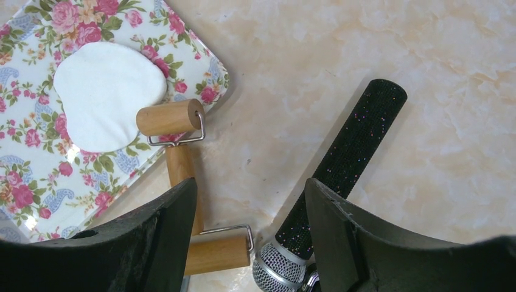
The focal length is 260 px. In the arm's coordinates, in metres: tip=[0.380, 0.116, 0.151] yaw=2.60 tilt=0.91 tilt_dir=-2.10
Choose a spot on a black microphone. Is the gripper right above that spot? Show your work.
Black microphone: at (283, 255)
Spot straight below the gripper: (254, 171)
Offset right in the image ~ 0.028 m
Offset up in the image ~ -0.074 m
Image right, in the arm's axes = (cos(yaw), sin(yaw)) = (cos(2.60), sin(2.60)) = (-0.857, 0.516)
Image up, in the arm's axes = (-sin(yaw), cos(yaw)) = (-0.516, -0.857)
Move = offset right * image right + offset up * image up = 0.028 * (-0.857, 0.516) + (-0.074) * (-0.516, -0.857) = (0.014, 0.078) m
New position = tip + move = (0.380, 0.116) + (0.014, 0.078) = (0.394, 0.194) m
Distance to move = sqrt(0.014**2 + 0.078**2) = 0.079 m
Lined up (within 0.02 m)? 0.079 >= 0.02, so no
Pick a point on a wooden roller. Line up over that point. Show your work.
Wooden roller: at (171, 118)
Spot straight below the gripper: (254, 171)
Offset right in the image ~ -0.076 m
Offset up in the image ~ 0.051 m
Image right, in the arm's axes = (cos(yaw), sin(yaw)) = (cos(2.60), sin(2.60)) = (-0.857, 0.516)
Image up, in the arm's axes = (-sin(yaw), cos(yaw)) = (-0.516, -0.857)
Move = offset right * image right + offset up * image up = -0.076 * (-0.857, 0.516) + 0.051 * (-0.516, -0.857) = (0.039, -0.083) m
New position = tip + move = (0.380, 0.116) + (0.039, -0.083) = (0.419, 0.033) m
Distance to move = sqrt(0.039**2 + (-0.083)**2) = 0.092 m
Lined up already (within 0.02 m)? 0.092 >= 0.02, so no
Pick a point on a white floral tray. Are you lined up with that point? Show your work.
White floral tray: at (63, 182)
Spot straight below the gripper: (254, 171)
Offset right in the image ~ -0.208 m
Offset up in the image ~ -0.013 m
Image right, in the arm's axes = (cos(yaw), sin(yaw)) = (cos(2.60), sin(2.60)) = (-0.857, 0.516)
Image up, in the arm's axes = (-sin(yaw), cos(yaw)) = (-0.516, -0.857)
Move = offset right * image right + offset up * image up = -0.208 * (-0.857, 0.516) + (-0.013) * (-0.516, -0.857) = (0.185, -0.096) m
New position = tip + move = (0.380, 0.116) + (0.185, -0.096) = (0.565, 0.020) m
Distance to move = sqrt(0.185**2 + (-0.096)**2) = 0.208 m
Lined up (within 0.02 m)? 0.208 >= 0.02, so no
